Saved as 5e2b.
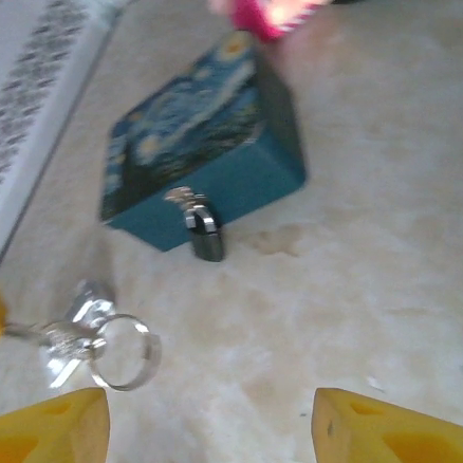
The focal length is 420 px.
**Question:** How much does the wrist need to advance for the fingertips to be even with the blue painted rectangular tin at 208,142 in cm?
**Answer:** About 24.7cm.

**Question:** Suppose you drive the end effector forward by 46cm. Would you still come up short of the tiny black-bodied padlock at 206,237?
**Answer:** No.

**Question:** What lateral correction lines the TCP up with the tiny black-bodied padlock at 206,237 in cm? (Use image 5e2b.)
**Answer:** Left 0.1cm.

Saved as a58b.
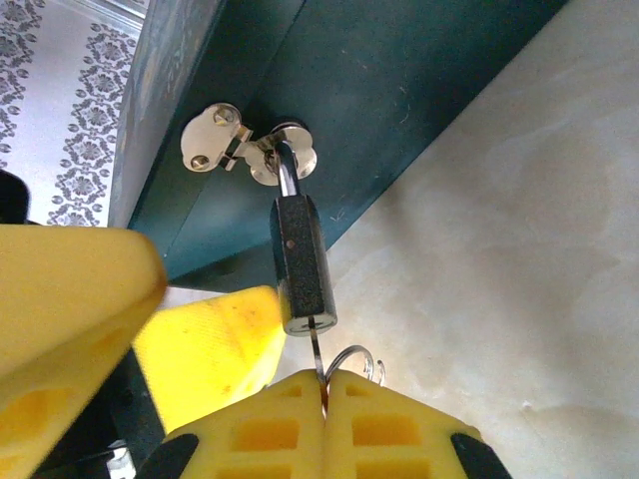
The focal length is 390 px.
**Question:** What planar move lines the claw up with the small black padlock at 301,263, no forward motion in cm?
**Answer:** Left 0.5cm; up 3.2cm.

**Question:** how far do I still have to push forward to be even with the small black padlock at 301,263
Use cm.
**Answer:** About 0.6cm.

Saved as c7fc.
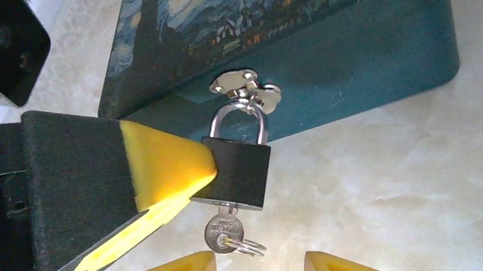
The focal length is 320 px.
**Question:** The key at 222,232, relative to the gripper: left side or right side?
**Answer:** Left.

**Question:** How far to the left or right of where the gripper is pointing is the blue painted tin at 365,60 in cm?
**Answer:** Right 4.3cm.

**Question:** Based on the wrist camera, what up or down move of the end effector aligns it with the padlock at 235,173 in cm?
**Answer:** Up 0.3cm.

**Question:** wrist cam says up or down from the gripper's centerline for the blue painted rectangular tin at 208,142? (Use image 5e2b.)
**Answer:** Up.

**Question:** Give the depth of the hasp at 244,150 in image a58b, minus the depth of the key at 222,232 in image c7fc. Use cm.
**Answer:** -3.2cm.

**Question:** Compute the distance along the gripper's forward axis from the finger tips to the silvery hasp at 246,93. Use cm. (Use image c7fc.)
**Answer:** About 7.0cm.

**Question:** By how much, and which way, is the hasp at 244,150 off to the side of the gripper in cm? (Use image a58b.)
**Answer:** Left 2.0cm.

